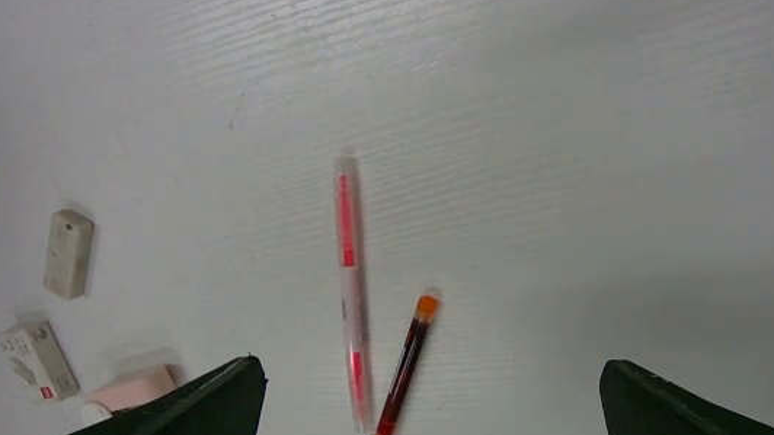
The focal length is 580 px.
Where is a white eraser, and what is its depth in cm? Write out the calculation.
Position in the image: (70, 232)
Endpoints: (48, 251), (89, 257)
Apparent size = √((89 − 48)² + (257 − 251)²) = 41 px
Actual size ≈ 2.4 cm
Depth = focal length × actual size / apparent size = 580 × 2.4 / 41 = 34.0 cm
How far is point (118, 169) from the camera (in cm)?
31.7
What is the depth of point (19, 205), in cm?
34.9
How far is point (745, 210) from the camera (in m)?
0.232
